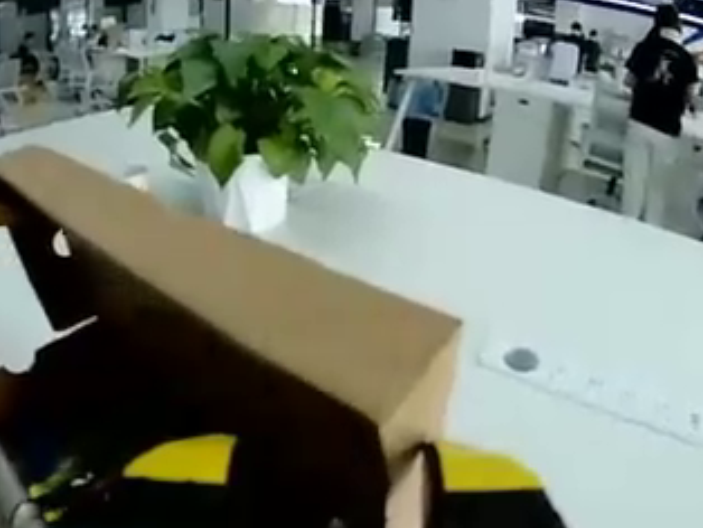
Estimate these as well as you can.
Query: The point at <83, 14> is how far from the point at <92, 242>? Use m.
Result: 7.11 m
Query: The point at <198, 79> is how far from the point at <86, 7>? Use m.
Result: 6.74 m
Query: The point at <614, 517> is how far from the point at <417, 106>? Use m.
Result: 4.33 m
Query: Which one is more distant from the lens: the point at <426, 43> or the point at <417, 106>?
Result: the point at <426, 43>
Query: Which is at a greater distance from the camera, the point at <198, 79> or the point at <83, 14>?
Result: the point at <83, 14>
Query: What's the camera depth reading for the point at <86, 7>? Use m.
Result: 5.16 m
